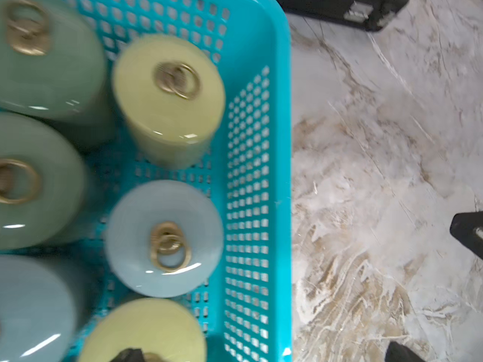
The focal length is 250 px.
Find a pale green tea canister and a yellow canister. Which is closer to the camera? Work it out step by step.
Pale green tea canister: at (29, 56), depth ≈ 15.5 cm
Yellow canister: at (169, 90), depth ≈ 17.6 cm
Comparison: 15.5 < 17.6
Closer: pale green tea canister
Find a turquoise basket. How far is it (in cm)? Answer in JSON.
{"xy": [231, 18], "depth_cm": 20.8}
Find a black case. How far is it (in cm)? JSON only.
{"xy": [363, 6], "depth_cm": 33.4}
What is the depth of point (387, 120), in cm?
38.9
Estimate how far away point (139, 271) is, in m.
0.166
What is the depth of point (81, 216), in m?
0.175
